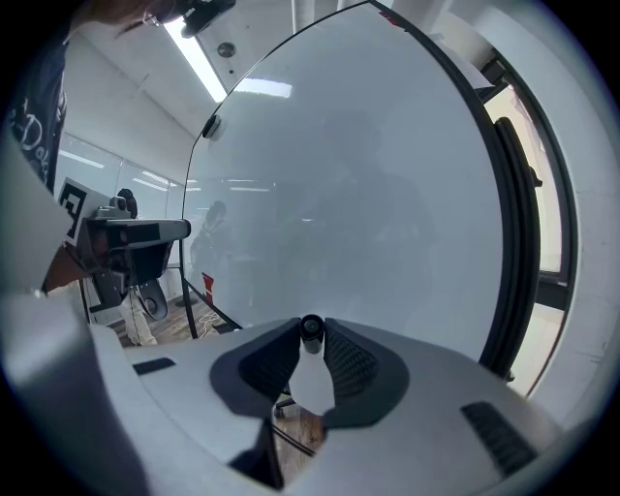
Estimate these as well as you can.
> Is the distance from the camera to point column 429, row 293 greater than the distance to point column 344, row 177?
no
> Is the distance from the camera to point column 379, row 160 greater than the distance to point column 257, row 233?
no
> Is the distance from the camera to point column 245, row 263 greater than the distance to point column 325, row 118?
yes
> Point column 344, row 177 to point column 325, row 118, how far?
103 millimetres
